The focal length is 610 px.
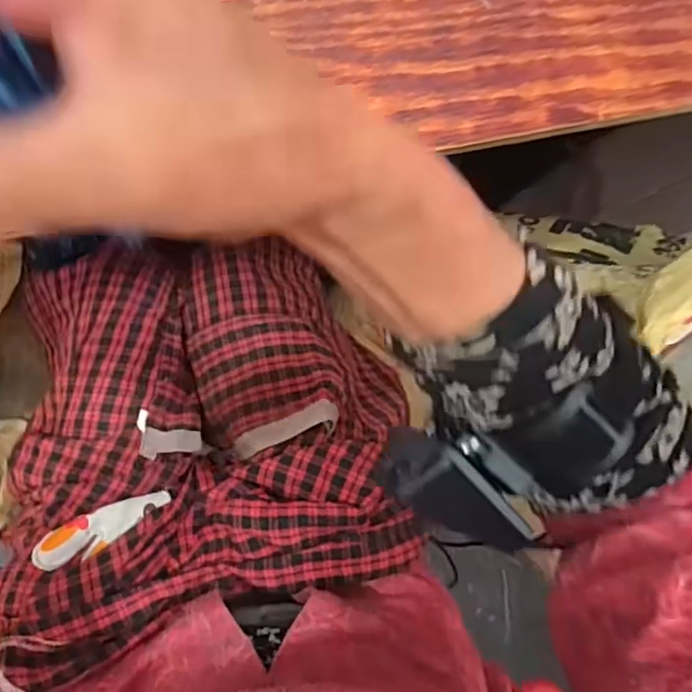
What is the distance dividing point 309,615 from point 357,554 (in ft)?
0.251

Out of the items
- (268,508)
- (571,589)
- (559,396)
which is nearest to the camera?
(559,396)

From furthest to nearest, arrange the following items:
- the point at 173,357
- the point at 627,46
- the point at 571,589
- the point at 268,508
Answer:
the point at 173,357
the point at 268,508
the point at 627,46
the point at 571,589

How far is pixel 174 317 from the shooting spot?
56.8cm

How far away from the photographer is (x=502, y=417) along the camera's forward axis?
24.0cm

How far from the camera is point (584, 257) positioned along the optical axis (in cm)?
79.6

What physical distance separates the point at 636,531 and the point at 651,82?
0.949 ft

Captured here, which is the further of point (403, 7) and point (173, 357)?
point (173, 357)

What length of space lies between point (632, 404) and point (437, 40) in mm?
252

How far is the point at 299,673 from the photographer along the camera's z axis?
1.315ft

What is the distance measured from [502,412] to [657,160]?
86.3 centimetres

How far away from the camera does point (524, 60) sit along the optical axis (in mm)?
391

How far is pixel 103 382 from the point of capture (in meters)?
0.503

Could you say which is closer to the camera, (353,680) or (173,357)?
(353,680)

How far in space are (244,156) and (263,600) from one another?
1.395 ft

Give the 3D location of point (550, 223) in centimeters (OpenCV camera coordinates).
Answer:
(24.3, -15.5, 82.0)

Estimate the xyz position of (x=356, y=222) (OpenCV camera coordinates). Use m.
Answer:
(0.001, -0.035, 0.173)

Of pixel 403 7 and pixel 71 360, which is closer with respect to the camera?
pixel 403 7

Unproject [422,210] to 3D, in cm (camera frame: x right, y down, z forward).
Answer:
(1.9, -3.8, 17.4)

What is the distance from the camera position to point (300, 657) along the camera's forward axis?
40.5cm

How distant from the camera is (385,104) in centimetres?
36.8

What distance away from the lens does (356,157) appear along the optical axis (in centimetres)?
15.9

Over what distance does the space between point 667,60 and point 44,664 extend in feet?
1.859
